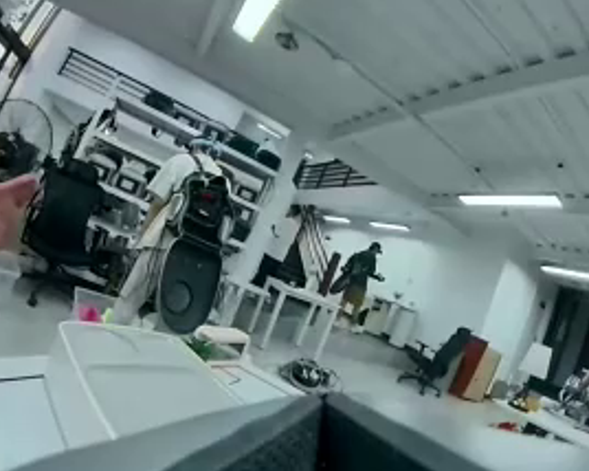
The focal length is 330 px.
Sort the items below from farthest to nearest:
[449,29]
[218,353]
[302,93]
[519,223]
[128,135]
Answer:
[519,223], [302,93], [128,135], [449,29], [218,353]

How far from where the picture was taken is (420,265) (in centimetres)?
527.5

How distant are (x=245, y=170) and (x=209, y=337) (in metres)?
3.210

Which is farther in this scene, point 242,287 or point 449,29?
point 242,287

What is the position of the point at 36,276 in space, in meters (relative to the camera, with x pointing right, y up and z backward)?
(-2.133, -0.334, -2.377)

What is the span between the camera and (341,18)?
2.303 metres

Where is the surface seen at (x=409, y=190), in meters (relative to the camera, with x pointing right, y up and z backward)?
(1.682, 0.664, -4.638)

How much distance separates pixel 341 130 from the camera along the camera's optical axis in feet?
12.901

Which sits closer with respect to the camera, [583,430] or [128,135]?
[583,430]

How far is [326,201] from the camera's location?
539.6cm

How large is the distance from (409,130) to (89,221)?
3298 millimetres

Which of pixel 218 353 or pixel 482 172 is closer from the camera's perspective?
pixel 218 353

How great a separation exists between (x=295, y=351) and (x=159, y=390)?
12.363 feet

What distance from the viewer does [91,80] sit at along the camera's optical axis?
15.622ft

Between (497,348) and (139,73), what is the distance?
7.512m

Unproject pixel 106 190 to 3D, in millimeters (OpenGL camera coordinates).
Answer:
(-1748, 415, -2874)

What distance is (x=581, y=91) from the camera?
1.752 m

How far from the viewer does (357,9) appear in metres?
2.144

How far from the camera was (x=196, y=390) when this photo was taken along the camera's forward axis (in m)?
0.396

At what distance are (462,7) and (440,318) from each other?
445.3 centimetres

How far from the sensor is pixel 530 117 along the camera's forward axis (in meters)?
2.320

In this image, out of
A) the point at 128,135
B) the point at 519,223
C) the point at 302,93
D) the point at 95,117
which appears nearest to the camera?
the point at 95,117

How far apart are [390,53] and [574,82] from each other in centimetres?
143.0
